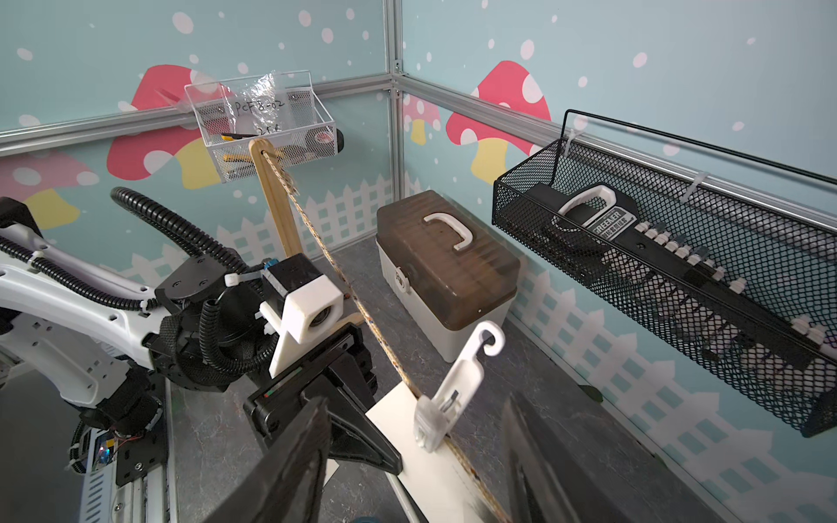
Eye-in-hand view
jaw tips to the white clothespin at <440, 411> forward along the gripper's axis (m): 0.049
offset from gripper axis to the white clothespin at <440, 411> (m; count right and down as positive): +0.015, +0.062
